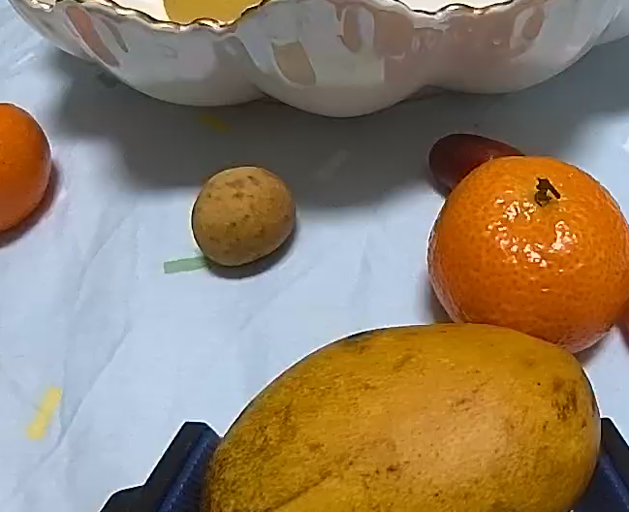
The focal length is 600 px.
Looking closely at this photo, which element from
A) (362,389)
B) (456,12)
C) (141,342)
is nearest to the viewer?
(362,389)

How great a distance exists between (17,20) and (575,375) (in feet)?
1.08

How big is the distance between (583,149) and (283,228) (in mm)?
96

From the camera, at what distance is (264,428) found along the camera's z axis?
101 mm

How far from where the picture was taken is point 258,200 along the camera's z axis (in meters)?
0.15

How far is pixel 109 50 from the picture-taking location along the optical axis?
149 millimetres

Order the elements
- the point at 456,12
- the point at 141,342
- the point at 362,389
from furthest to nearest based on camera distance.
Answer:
the point at 141,342 → the point at 456,12 → the point at 362,389

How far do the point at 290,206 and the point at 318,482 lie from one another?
0.272 feet

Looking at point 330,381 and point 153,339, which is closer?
point 330,381

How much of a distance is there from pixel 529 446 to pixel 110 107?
19.7 cm

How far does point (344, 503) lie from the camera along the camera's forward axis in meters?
0.09

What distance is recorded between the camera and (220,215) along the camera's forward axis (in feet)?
0.48

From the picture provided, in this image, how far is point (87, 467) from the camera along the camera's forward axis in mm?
128

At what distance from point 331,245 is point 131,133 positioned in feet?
0.31

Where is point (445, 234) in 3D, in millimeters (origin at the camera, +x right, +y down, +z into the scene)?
(28, -5, 125)

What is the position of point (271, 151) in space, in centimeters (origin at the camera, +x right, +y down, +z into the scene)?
(-1.4, -3.3, 18.9)

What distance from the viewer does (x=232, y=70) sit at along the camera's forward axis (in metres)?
0.15

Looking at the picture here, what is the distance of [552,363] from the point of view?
9.6cm

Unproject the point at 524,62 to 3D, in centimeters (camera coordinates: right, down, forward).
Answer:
(5.4, -5.1, 14.3)

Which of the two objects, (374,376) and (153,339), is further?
(153,339)

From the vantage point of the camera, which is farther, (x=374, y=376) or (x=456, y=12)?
(x=456, y=12)

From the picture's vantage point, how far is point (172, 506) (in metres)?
0.09

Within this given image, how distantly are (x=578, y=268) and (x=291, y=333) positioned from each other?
7.0 centimetres
